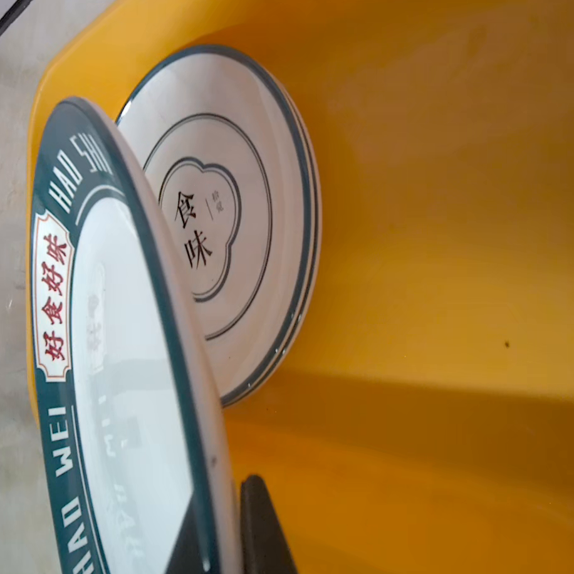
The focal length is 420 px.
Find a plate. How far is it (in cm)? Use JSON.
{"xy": [210, 123], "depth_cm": 24.4}
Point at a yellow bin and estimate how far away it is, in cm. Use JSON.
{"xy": [541, 433], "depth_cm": 15.4}
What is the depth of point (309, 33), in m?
0.223
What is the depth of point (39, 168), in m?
0.174
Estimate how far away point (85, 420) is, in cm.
19.5
